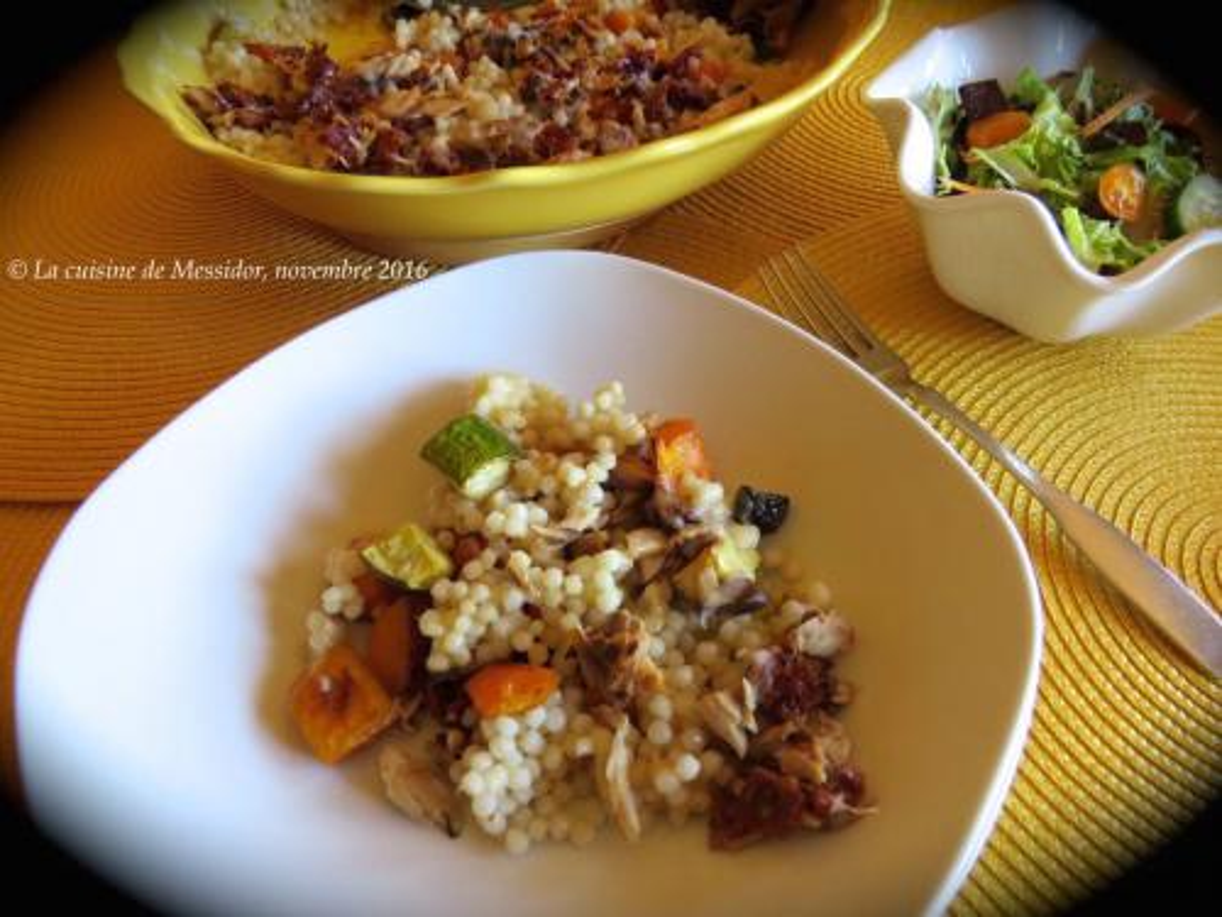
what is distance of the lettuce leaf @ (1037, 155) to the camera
about 53.2 centimeters
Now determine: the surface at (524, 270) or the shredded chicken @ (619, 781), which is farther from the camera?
the surface at (524, 270)
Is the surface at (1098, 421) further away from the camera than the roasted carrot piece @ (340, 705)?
yes
